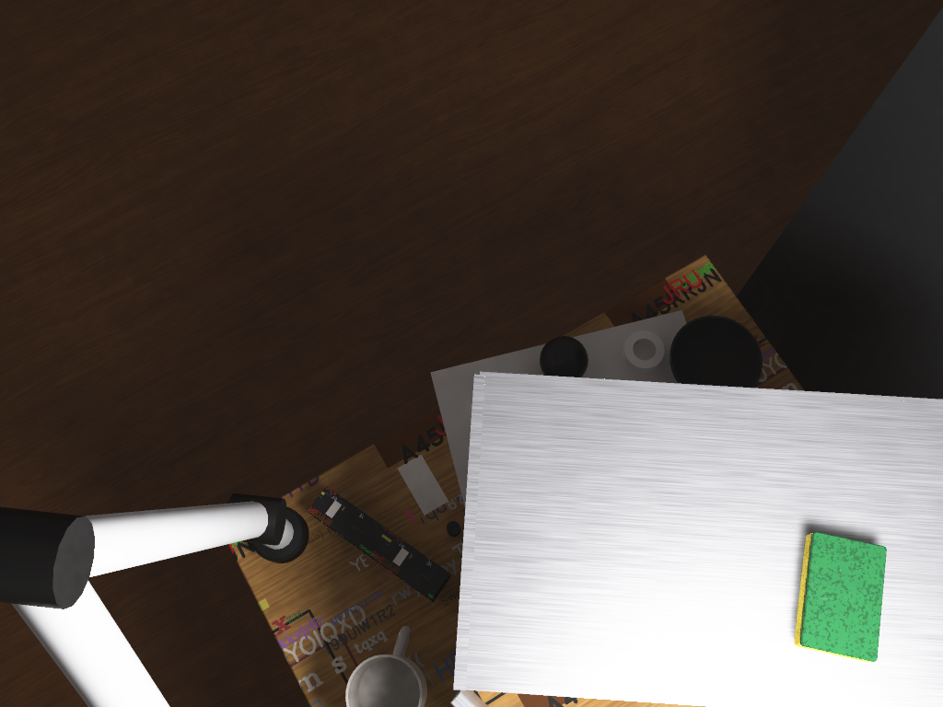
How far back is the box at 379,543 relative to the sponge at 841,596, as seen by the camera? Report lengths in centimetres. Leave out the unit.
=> 33
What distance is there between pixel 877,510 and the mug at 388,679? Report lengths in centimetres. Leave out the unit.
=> 63
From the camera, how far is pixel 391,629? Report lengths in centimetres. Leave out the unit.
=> 124
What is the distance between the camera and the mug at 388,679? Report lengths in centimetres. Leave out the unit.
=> 122
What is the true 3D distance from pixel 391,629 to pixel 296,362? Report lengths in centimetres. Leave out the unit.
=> 104
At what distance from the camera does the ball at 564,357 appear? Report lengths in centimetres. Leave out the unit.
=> 128
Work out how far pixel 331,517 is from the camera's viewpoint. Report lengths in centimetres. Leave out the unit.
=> 124
